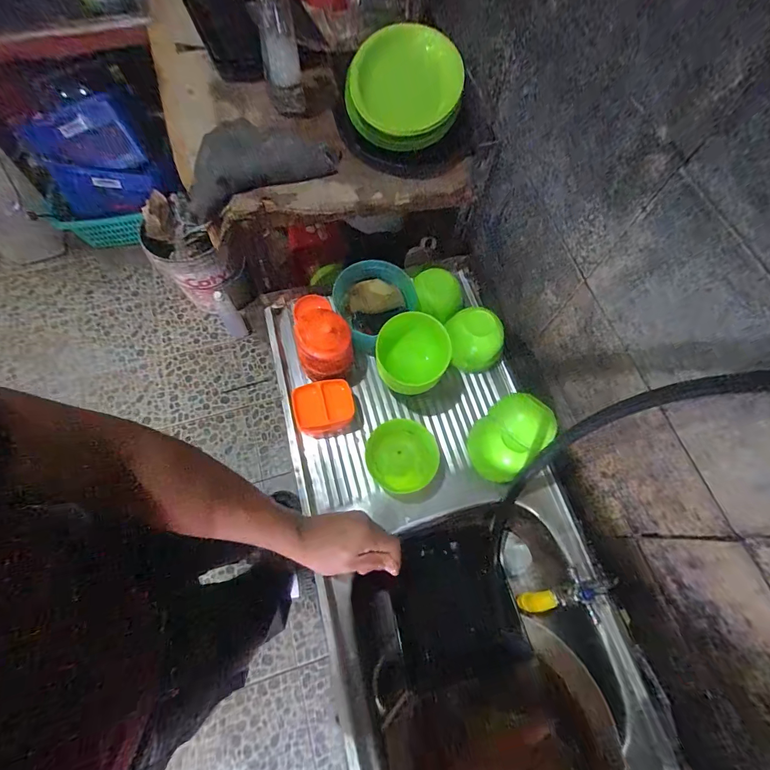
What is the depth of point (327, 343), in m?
0.557
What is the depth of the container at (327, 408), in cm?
60.6
